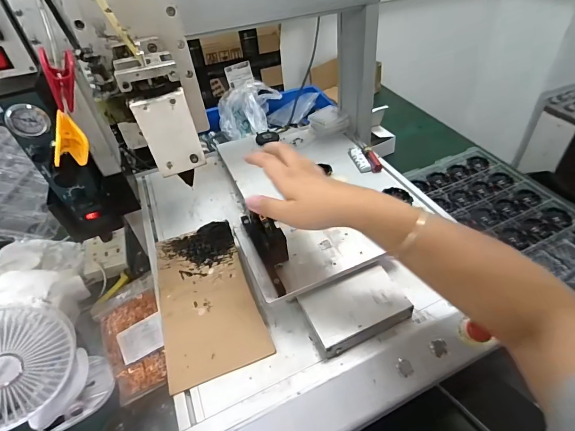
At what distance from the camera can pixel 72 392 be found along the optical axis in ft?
1.683

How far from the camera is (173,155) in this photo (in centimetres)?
41.3

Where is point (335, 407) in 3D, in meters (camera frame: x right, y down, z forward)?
(0.053, 0.207, 0.374)

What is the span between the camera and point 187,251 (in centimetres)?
53.9

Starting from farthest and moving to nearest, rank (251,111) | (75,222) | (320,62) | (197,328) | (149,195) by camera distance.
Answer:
(320,62) → (251,111) → (149,195) → (75,222) → (197,328)

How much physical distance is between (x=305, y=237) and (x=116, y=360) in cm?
35.6

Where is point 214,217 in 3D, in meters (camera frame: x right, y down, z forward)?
(-0.123, 0.003, 0.605)

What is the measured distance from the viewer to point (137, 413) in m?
0.519

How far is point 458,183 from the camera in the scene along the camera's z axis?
2.500 feet

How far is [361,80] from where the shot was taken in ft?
2.170

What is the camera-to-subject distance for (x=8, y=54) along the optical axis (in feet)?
1.444

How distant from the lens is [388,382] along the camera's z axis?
0.387 m

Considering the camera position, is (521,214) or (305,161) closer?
(305,161)

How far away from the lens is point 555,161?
1340 mm

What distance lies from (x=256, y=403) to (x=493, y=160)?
0.767m

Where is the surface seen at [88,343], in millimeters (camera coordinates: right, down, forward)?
(-342, 222, 632)

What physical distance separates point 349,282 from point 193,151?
0.253 metres

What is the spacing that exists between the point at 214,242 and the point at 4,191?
1.354 ft

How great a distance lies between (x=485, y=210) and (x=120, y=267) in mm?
751

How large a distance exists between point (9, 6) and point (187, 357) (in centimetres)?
44.9

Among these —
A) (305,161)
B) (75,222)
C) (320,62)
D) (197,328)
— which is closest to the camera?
(305,161)

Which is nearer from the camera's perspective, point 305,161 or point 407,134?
point 305,161

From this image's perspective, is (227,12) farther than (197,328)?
Yes
